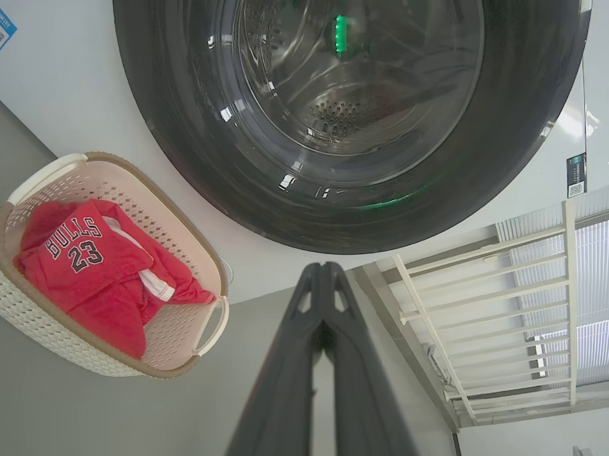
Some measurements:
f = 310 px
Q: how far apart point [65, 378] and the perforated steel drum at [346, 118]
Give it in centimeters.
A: 55.2 centimeters.
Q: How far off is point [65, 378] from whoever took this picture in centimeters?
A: 43.4 centimeters.
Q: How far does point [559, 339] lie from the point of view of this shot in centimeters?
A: 211.2 centimeters.
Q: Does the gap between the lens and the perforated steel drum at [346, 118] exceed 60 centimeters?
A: No.
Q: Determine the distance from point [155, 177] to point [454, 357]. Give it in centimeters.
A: 262.4 centimeters.
